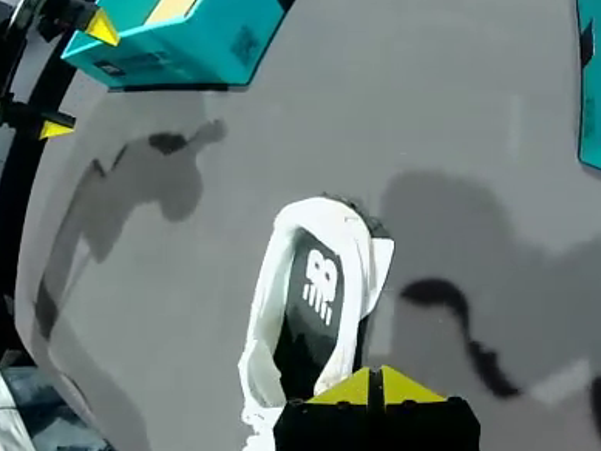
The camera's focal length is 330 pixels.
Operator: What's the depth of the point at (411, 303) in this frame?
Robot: Approx. 28.5 cm
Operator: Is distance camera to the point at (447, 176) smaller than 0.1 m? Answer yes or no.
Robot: No
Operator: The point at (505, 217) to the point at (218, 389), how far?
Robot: Approx. 36.6 cm
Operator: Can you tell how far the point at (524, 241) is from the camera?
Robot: Approx. 25.3 cm
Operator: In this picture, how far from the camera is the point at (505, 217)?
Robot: Approx. 26.3 cm
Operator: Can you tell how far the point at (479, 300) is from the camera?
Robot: Approx. 26.2 cm
